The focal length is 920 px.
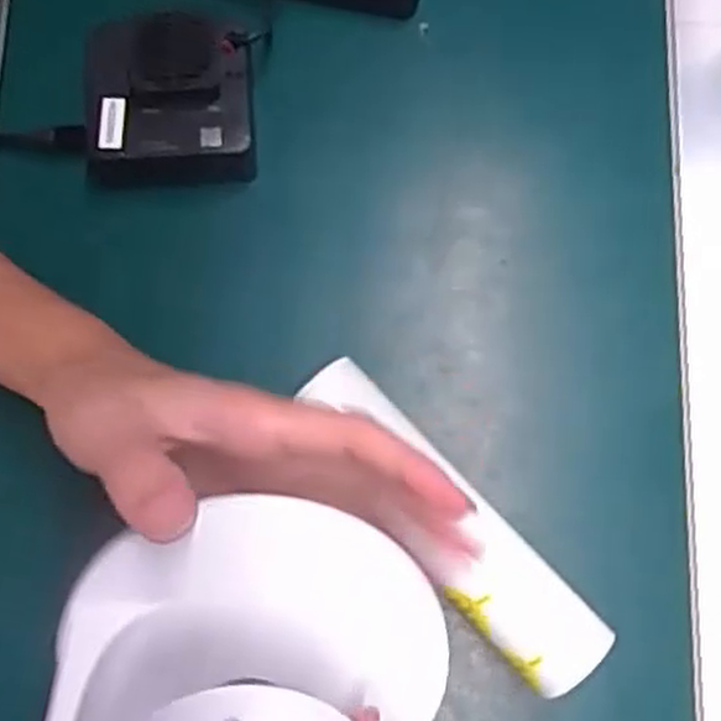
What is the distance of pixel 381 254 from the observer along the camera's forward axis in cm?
45.4

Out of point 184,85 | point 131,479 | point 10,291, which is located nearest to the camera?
point 131,479

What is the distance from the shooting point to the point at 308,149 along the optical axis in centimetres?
46.4

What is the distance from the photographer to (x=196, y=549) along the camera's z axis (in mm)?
283

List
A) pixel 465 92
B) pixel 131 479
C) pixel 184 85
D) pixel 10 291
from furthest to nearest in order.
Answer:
pixel 465 92 > pixel 184 85 > pixel 10 291 > pixel 131 479

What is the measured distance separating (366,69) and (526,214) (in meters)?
0.112

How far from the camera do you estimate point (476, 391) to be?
1.450ft

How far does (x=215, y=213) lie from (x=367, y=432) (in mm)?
192

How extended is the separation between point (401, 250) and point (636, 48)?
0.162 meters

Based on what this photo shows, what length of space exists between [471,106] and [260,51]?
0.363 feet

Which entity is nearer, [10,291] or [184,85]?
[10,291]

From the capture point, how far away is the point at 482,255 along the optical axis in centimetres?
45.5

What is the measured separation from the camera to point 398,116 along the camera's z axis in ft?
1.542

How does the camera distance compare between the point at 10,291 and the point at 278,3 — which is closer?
the point at 10,291

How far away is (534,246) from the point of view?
1.495 ft

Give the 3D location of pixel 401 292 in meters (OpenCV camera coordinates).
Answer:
(0.020, -0.033, 0.450)

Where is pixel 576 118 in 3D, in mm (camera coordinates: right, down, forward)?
(111, -124, 468)

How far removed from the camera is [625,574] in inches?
16.93

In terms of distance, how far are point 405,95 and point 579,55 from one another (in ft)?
0.307

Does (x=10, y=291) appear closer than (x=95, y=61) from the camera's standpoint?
Yes

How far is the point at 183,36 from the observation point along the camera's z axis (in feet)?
1.426

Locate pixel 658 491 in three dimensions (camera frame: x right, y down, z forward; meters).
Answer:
(0.143, 0.063, 0.439)

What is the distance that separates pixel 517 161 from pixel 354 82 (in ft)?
0.306
